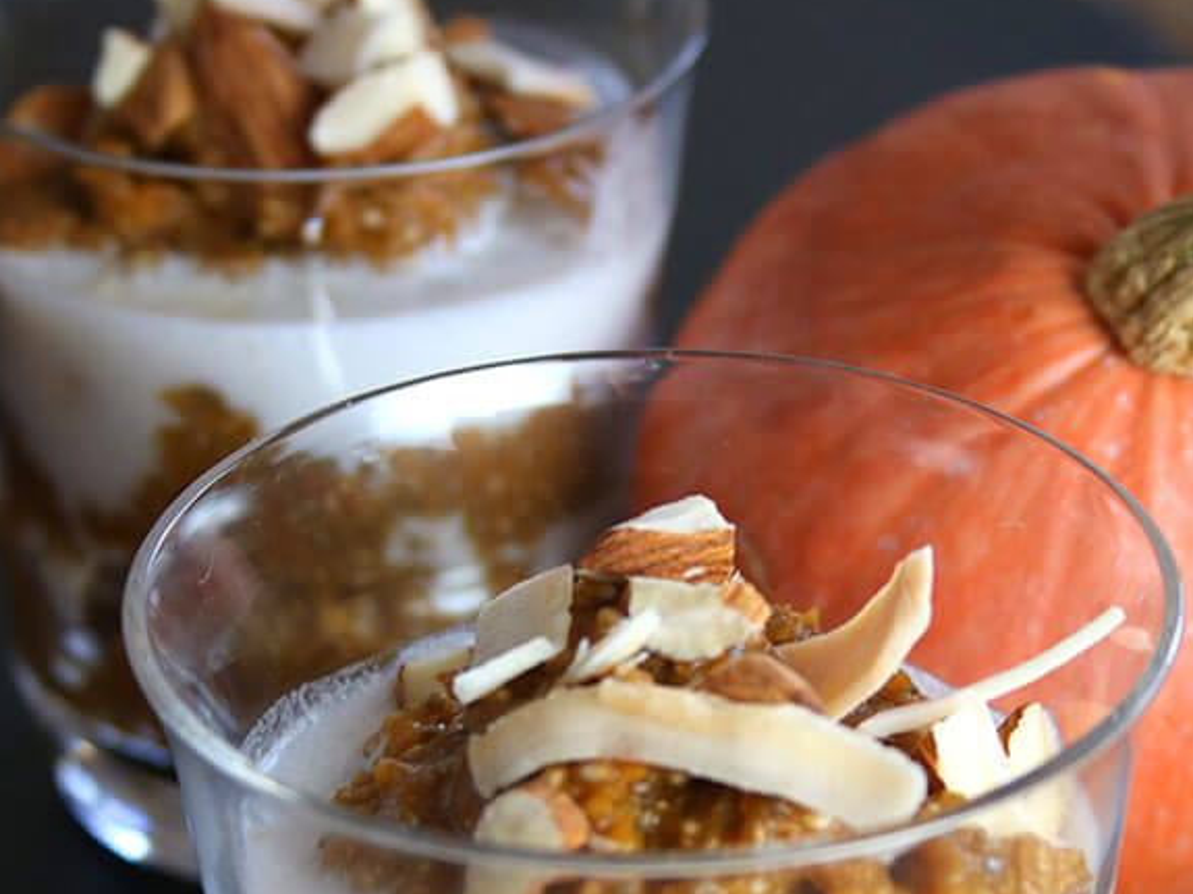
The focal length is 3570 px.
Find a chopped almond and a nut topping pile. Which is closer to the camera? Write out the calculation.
Chopped almond: at (250, 90), depth ≈ 38.5 cm
Nut topping pile: at (687, 716), depth ≈ 27.0 cm
Compare the depths: 27.0 < 38.5
Answer: nut topping pile
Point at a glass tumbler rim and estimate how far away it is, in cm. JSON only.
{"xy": [654, 859], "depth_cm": 25.1}
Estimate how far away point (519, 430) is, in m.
0.331
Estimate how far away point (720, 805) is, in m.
0.272
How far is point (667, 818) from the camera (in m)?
0.273
